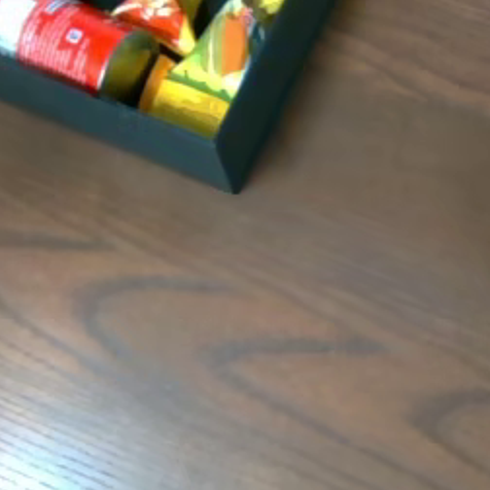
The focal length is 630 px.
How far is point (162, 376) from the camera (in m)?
0.412
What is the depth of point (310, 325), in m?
0.416
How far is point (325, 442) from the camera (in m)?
0.399
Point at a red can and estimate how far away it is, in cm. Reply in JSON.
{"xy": [37, 26], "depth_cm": 39.5}
